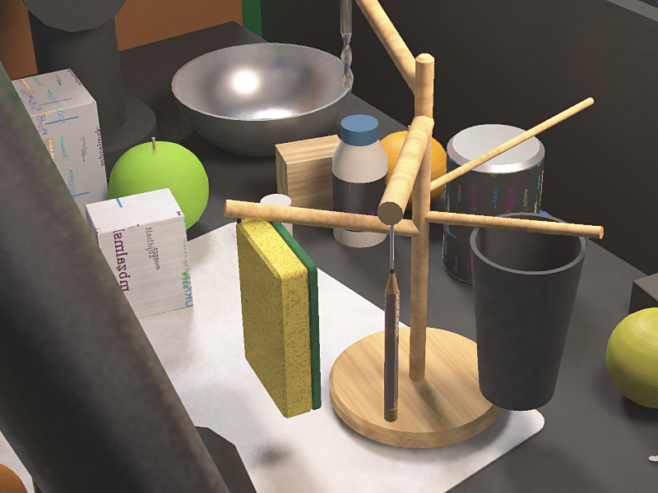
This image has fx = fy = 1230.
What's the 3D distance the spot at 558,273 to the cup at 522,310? 3.2 centimetres
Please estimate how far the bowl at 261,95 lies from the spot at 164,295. 35.2 centimetres
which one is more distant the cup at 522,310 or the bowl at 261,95 the bowl
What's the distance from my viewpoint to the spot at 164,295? 93.6 centimetres
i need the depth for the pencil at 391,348 66.8 centimetres
